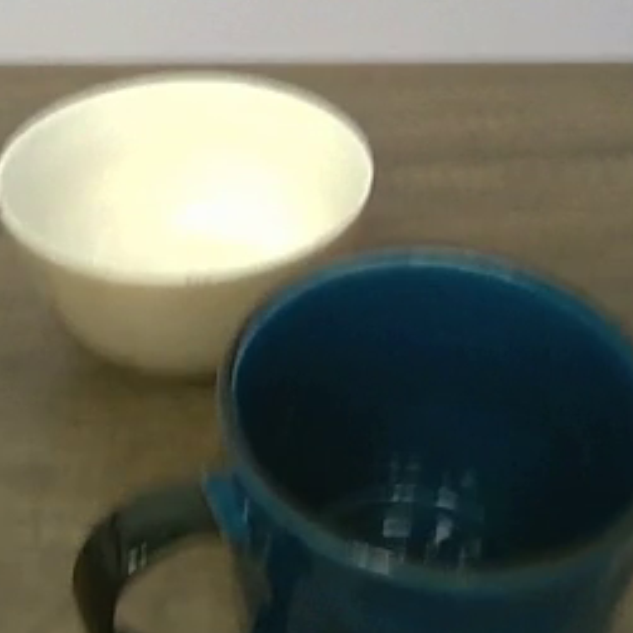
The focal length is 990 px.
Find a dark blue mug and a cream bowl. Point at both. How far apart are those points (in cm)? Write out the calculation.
Dark blue mug: pixel (432, 505), depth ~ 26.3 cm
Cream bowl: pixel (162, 197), depth ~ 35.9 cm
Difference across the image ~ 11.5 cm
Depth difference = 35.9 - 26.3 = 9.6 cm
Distance = sqrt(difference across the image**2 + depth difference**2) = sqrt(11.5**2 + 9.6**2) = 15.0 cm
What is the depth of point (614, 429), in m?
0.21
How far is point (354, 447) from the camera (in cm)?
25.7
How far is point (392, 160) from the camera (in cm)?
43.3
